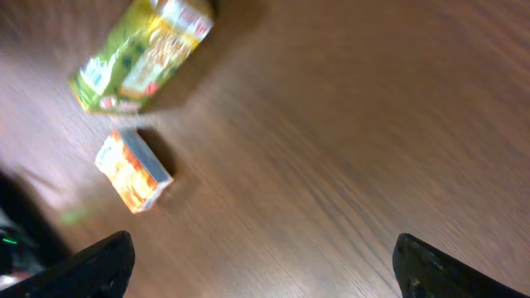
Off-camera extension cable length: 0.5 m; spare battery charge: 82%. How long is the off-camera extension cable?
The off-camera extension cable is 0.5 m long.

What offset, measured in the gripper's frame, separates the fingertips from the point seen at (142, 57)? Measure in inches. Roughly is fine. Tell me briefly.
Should be 4 in left, 2 in up and 6 in forward.

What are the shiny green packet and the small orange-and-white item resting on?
a brown wooden surface

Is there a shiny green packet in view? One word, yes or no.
Yes

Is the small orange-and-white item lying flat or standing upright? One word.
flat

